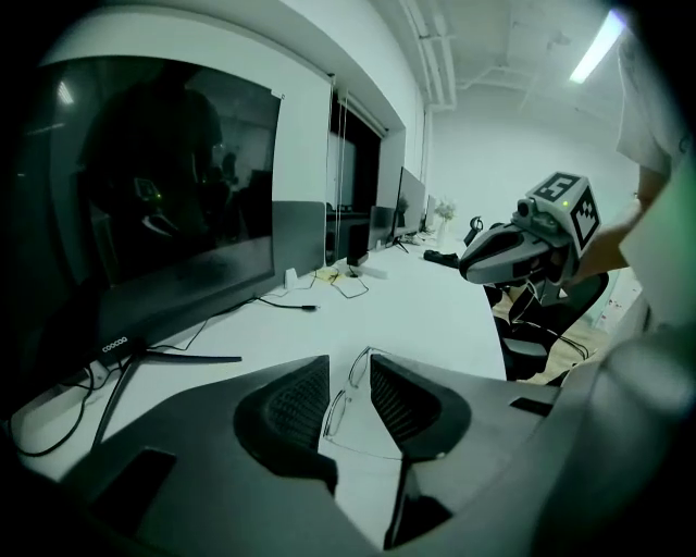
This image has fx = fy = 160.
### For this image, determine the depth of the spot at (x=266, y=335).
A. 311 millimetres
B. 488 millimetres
A

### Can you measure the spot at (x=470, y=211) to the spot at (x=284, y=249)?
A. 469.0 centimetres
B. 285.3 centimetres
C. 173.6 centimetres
B

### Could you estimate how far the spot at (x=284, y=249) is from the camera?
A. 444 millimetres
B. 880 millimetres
A

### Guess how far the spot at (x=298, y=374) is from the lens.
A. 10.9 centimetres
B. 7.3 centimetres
B

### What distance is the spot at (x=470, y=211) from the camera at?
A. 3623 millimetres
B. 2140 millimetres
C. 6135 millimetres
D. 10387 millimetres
B

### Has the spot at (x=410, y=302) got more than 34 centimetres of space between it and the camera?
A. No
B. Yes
B

